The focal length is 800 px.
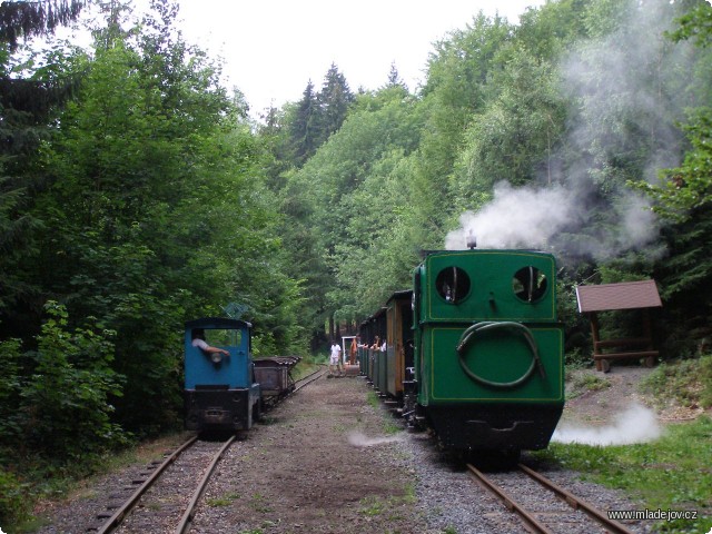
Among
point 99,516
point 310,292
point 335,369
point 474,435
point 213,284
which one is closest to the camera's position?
point 99,516

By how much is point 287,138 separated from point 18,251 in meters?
48.7

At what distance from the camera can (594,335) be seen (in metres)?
22.0

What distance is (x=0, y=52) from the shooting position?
39.4 feet

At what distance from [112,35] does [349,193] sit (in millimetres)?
45454

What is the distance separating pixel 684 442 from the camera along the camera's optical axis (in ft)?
40.9

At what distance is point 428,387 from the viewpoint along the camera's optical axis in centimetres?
1083

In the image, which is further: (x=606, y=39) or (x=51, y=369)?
(x=606, y=39)

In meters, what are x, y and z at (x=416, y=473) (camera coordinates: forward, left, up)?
(10.97, -0.83, -2.81)

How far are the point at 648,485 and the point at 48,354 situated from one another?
821 centimetres

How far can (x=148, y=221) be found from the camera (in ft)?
54.4

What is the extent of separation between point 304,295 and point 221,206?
36.7m

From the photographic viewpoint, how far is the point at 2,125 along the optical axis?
467 inches

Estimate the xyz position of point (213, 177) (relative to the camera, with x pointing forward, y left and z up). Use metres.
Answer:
(21.16, 3.76, 2.35)

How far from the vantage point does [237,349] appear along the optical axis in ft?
52.4

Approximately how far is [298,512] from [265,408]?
1270 centimetres

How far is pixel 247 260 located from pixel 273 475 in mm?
14504

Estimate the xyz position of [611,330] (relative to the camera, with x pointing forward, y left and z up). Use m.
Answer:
(23.42, -7.43, -1.86)

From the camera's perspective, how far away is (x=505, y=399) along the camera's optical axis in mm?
10750

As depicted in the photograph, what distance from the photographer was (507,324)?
1070 cm

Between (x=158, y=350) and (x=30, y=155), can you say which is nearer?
(x=30, y=155)

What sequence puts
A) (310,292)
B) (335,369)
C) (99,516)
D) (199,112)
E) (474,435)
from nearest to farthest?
(99,516), (474,435), (199,112), (335,369), (310,292)

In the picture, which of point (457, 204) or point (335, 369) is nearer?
point (457, 204)
